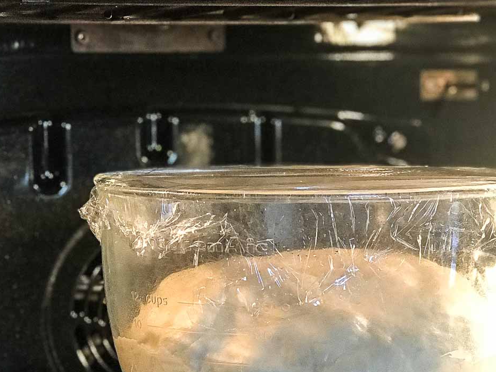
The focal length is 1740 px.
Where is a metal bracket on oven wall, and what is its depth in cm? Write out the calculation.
Position in the image: (146, 38)
Opposite edges: (71, 38), (224, 40)
Apparent size = √((224 - 71)² + (40 - 38)²) = 153 px
Physical size ≈ 10.3 cm
Depth = focal length · physical size / apparent size = 1740 · 10.3 / 153 = 117.1 cm
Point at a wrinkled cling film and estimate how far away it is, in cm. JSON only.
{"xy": [363, 224], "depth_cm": 87.2}
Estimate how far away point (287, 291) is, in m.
0.870
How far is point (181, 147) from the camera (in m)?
1.191
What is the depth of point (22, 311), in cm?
116.1
